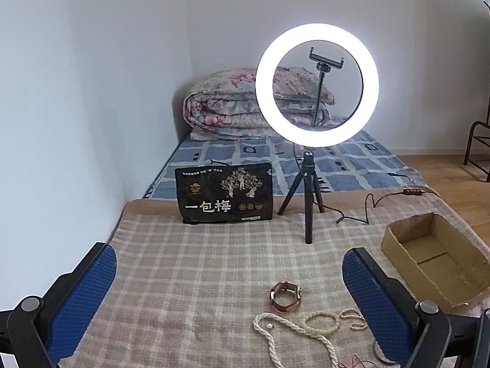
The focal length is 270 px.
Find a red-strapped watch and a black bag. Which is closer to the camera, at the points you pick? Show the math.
Red-strapped watch: at (283, 286), depth ≈ 46.2 cm
Black bag: at (212, 194), depth ≈ 66.2 cm
Compare the depths: 46.2 < 66.2
Answer: red-strapped watch
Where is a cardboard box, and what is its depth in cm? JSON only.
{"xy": [441, 266], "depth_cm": 42.1}
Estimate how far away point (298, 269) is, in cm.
51.0
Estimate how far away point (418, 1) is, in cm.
130.6
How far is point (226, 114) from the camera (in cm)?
129.4
